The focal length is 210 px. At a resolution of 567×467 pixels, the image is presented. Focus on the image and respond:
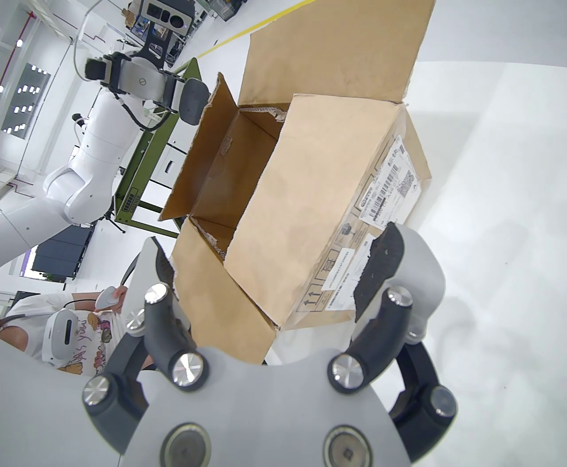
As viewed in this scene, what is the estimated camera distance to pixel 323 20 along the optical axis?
0.226 metres

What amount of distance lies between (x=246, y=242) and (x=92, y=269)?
16.693ft

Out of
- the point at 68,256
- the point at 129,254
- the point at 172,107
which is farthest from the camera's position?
the point at 68,256

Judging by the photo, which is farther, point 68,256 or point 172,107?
point 68,256

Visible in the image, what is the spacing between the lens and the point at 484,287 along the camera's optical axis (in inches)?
8.43

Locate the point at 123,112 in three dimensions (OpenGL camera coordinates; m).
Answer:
(-0.276, 0.206, -0.375)

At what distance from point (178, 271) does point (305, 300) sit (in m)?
0.269

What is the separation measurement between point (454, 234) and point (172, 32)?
476mm

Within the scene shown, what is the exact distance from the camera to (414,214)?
28.6 centimetres

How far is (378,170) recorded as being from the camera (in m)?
0.186

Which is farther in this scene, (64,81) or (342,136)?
(64,81)

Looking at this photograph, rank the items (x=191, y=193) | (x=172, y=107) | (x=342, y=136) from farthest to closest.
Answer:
(x=191, y=193), (x=172, y=107), (x=342, y=136)

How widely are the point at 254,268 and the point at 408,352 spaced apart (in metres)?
0.180

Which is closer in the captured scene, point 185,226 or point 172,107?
point 172,107

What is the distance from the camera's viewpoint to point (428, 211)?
0.900 feet

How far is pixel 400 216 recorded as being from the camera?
25.4cm

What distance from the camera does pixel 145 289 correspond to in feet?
0.270

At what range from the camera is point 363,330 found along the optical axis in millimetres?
67

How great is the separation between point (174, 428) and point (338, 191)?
0.181 metres

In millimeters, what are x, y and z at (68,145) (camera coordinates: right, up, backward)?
(-4562, 1752, -4462)

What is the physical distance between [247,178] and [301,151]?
23.4 centimetres

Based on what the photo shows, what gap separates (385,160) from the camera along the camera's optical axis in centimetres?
18.8

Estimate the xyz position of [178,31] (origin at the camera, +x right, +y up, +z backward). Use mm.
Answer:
(-131, 269, -276)
